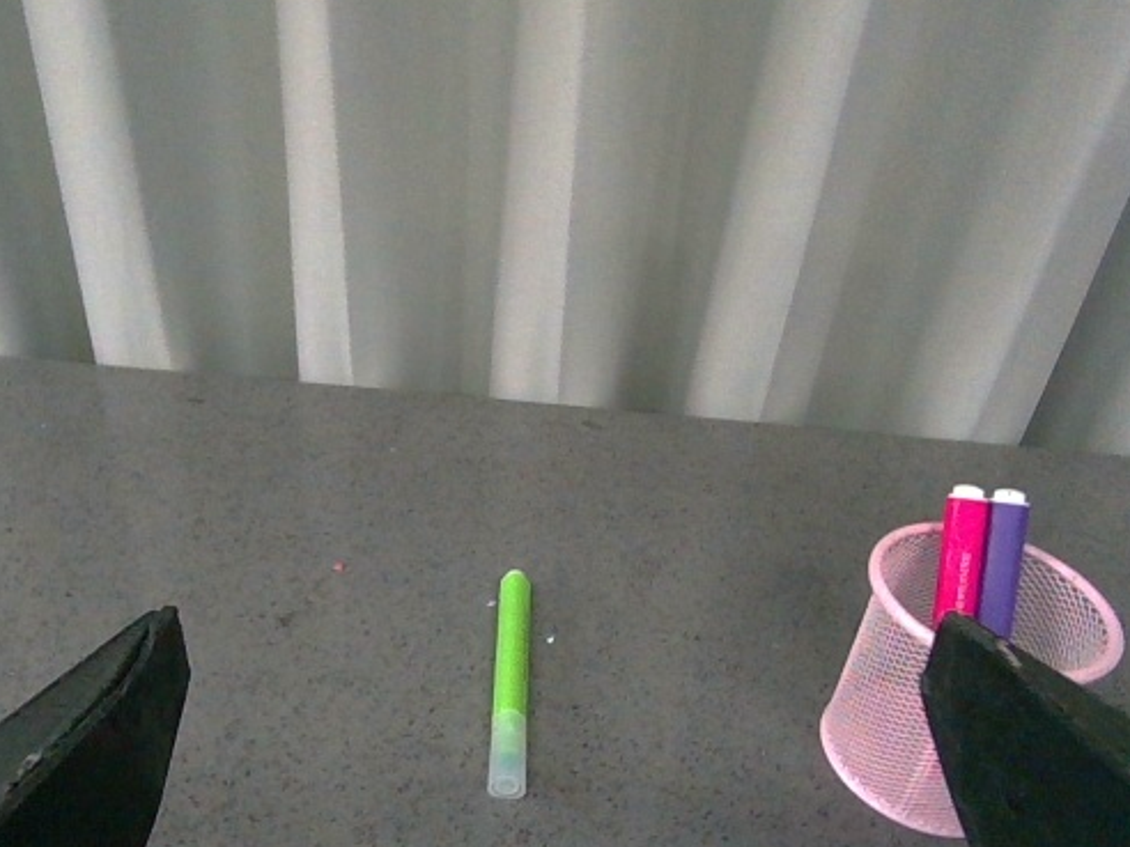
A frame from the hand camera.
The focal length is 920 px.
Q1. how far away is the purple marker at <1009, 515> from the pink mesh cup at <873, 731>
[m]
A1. 0.104 m

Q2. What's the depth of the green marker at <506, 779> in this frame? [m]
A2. 0.381 m

